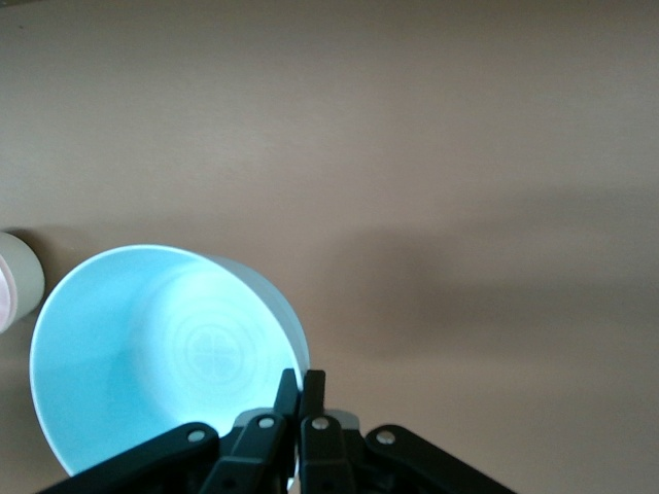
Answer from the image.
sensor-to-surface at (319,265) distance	37.6 centimeters
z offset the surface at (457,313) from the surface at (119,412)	18.1 centimeters
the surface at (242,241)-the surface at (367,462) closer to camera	the surface at (367,462)
